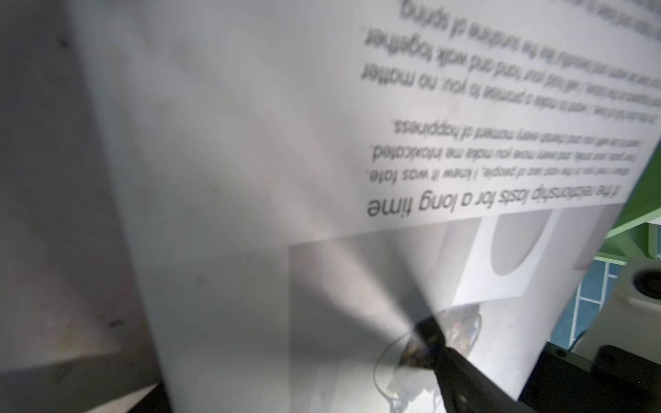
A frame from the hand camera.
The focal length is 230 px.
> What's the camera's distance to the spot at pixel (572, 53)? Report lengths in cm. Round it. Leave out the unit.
6
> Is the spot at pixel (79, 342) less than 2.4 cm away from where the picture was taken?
No.
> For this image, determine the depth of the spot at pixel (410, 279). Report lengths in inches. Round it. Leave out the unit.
3
